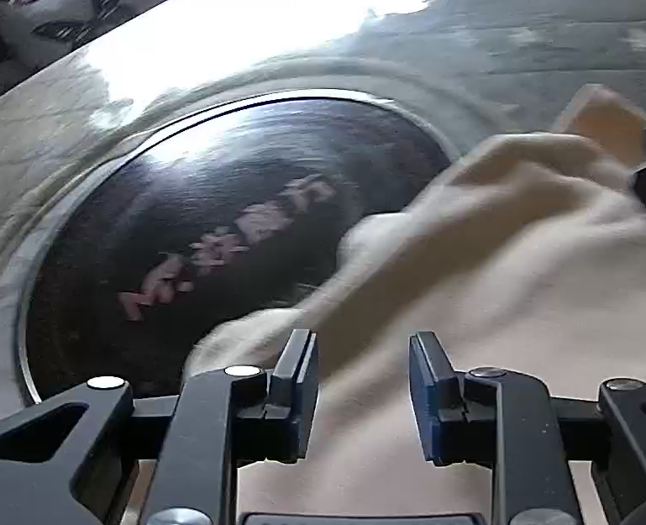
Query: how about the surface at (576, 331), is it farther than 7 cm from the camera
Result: Yep
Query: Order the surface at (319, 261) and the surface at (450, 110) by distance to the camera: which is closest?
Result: surface at (319, 261)
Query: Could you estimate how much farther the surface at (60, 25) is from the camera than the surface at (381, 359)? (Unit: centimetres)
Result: 106.6
